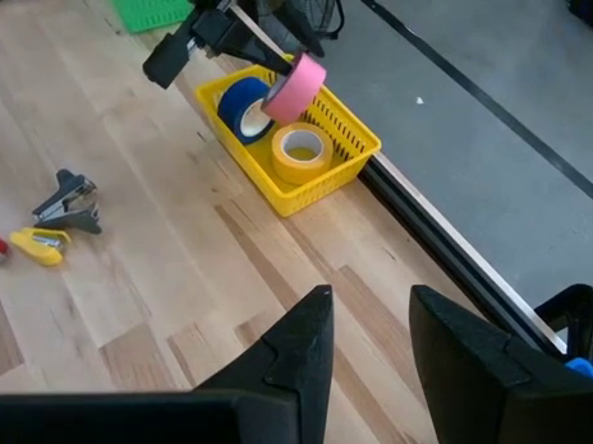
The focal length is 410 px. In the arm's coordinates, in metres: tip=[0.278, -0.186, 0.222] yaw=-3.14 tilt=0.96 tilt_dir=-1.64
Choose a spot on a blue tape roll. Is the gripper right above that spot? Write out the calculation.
Blue tape roll: pixel (248, 107)
Spot straight below the gripper: (320, 433)
Error right in the image ≈ -0.080 m
Error up in the image ≈ 0.268 m
Image right, in the arm's axes = (cos(yaw), sin(yaw)) = (cos(-3.14), sin(-3.14)) = (-1.000, -0.002)
Image up, in the arm's axes = (-sin(yaw), cos(yaw)) = (0.002, -1.000)
Move = error right × image right + error up × image up = -0.080 × (-1.000, -0.002) + 0.268 × (0.002, -1.000) = (0.081, -0.268) m
Target = tip + move = (0.278, -0.186) + (0.081, -0.268) = (0.359, -0.454) m
Distance to move = √(0.081² + (-0.268)²) = 0.280 m
Lined up (within 0.02 m)? 0.280 ≥ 0.02, so no
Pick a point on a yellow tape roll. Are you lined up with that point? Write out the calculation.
Yellow tape roll: pixel (299, 148)
Spot straight below the gripper: (320, 433)
Error right in the image ≈ -0.030 m
Error up in the image ≈ 0.258 m
Image right, in the arm's axes = (cos(yaw), sin(yaw)) = (cos(-3.14), sin(-3.14)) = (-1.000, -0.002)
Image up, in the arm's axes = (-sin(yaw), cos(yaw)) = (0.002, -1.000)
Move = error right × image right + error up × image up = -0.030 × (-1.000, -0.002) + 0.258 × (0.002, -1.000) = (0.031, -0.258) m
Target = tip + move = (0.278, -0.186) + (0.031, -0.258) = (0.309, -0.444) m
Distance to move = √(0.031² + (-0.258)²) = 0.260 m
Lined up (within 0.02 m)? 0.260 ≥ 0.02, so no
